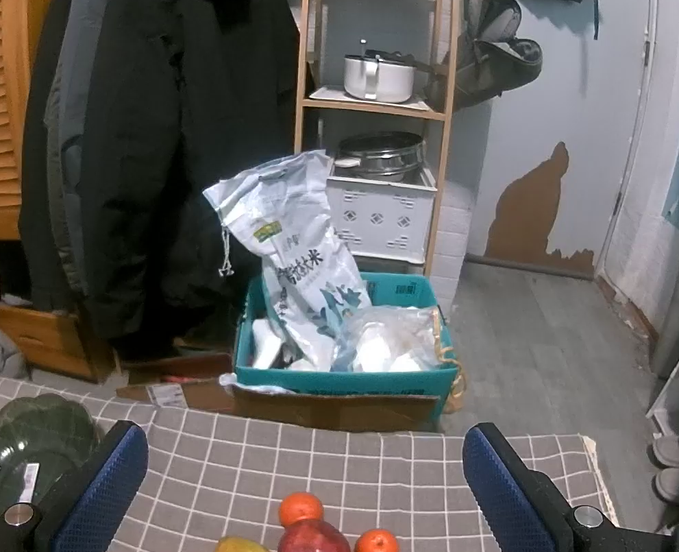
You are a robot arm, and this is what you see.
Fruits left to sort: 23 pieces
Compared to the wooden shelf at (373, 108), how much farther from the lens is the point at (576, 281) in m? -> My estimate is 0.953 metres.
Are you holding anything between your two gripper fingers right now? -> No, nothing is gripped.
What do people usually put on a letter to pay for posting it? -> A postage stamp.
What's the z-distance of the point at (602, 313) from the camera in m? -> The depth is 1.508 metres.
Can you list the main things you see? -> I see fruit and a green bowl on a checked cloth, a teal box with bags in it, a rack with cookware, dark hanging clothes, a hanging bag and a door with peeling paint.
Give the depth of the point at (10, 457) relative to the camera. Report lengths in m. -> About 0.382 metres from the camera.
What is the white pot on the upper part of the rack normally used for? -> It is normally used for cooking food.
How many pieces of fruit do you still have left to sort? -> I still have 23 pieces of fruit left to sort.
